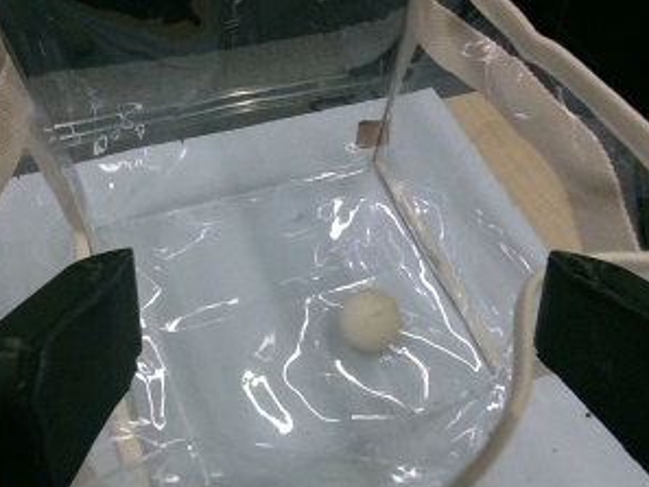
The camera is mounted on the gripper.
Tell me how far it is between the surface at <405, 68> and the surface at <634, 25>. 131.4 cm
which of the surface at <405, 70> and the surface at <355, 145> does the camera see from farther away the surface at <355, 145>
The surface at <261, 241> closer than the surface at <634, 25>? Return a boolean. true
Which has the lower depth value, the surface at <473, 442> or the surface at <501, 103>? the surface at <501, 103>
